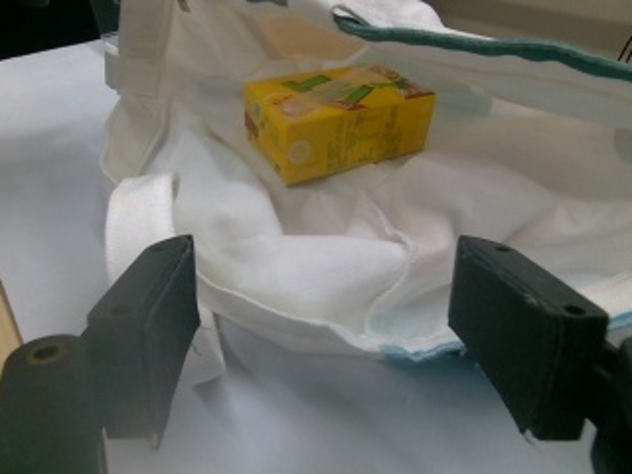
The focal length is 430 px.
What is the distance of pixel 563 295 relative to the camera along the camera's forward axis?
0.243 feet

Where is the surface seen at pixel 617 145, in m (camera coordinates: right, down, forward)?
(0.142, -0.044, 0.213)

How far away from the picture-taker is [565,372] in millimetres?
70

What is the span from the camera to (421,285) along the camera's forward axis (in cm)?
15.9

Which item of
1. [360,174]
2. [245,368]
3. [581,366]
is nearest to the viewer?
[581,366]

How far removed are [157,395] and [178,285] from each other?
0.021 metres

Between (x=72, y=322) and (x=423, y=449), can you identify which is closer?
(x=423, y=449)

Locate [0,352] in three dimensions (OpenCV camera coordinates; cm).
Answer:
(-15.2, 5.6, 19.6)

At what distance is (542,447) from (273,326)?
10.2 centimetres

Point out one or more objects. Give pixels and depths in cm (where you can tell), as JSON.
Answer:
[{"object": "yellow carton", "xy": [340, 119], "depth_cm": 24.2}, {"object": "white strap", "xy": [139, 212]}]

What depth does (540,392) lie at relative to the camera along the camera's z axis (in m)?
0.072

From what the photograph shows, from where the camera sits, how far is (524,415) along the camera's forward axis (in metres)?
0.076

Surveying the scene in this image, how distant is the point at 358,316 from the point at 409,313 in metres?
0.020

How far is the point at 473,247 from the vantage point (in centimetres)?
9.3

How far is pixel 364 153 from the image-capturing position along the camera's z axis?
26.2 centimetres

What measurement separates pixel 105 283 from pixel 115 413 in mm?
167

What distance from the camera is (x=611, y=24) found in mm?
1254
